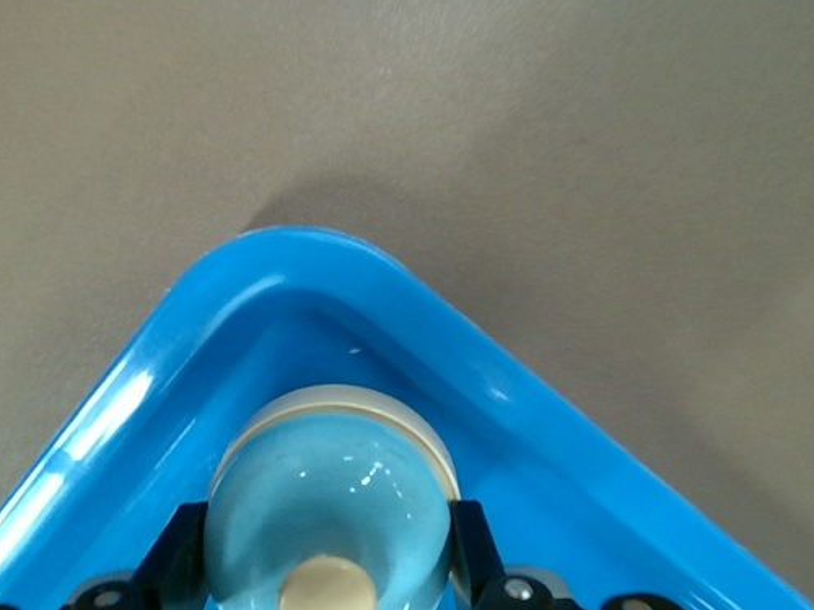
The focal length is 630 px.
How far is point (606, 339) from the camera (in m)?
0.18
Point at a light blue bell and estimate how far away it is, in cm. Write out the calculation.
Pixel: (329, 508)
Opposite edges: (207, 515), (448, 540)
Apparent size = √((448 − 207)² + (540 − 515)²) = 242 px
True size ≈ 5.4 cm
Distance = focal length × true size / apparent size = 630 × 5.4 / 242 = 14.1 cm
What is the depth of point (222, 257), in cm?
13.9
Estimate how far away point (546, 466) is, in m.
0.15
